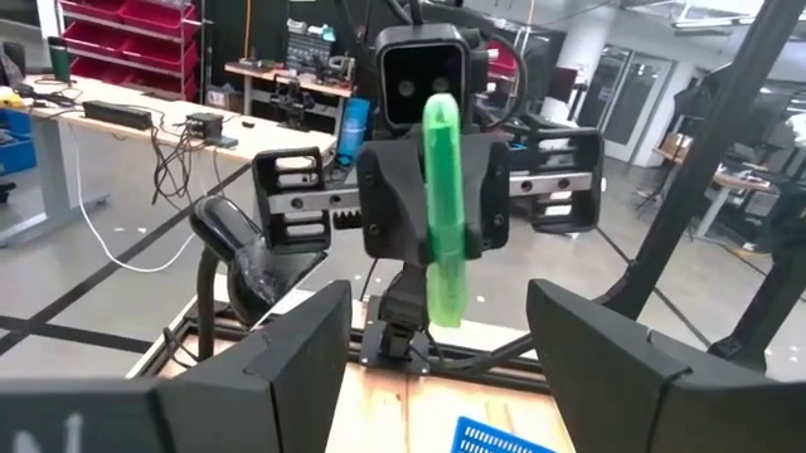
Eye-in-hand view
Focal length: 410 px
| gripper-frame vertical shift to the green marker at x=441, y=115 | 4.6 centimetres up |
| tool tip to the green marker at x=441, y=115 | 5.5 centimetres |
